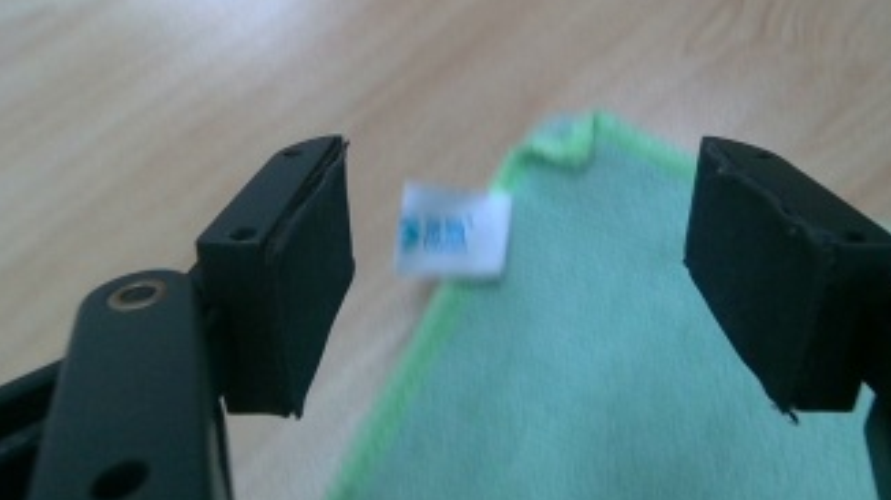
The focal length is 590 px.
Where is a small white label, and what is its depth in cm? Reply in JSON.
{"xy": [452, 222], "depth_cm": 16.5}
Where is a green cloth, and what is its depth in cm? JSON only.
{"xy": [575, 403], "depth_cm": 14.1}
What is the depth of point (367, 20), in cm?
20.3
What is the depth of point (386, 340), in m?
0.149
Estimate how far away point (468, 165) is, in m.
0.173
